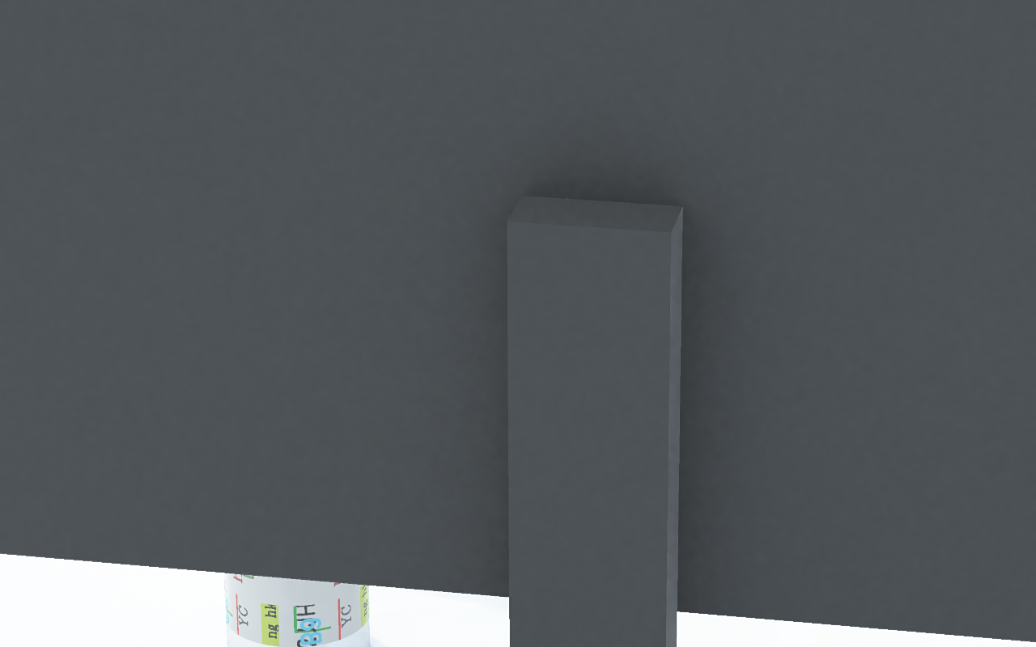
What's the distance from my viewpoint to point (426, 533)? Reply in plain English.
129 centimeters from the camera.
Which of point (598, 598) and point (217, 577) is at the front, depth-wise? Reply in plain English.
Pretty sure it's point (598, 598).
Is point (779, 565) less than 50 centimeters from the camera? (Y/N)
N
From this vantage point, how far off is point (866, 257)? Reply in plain English.
Close to 122 centimeters.
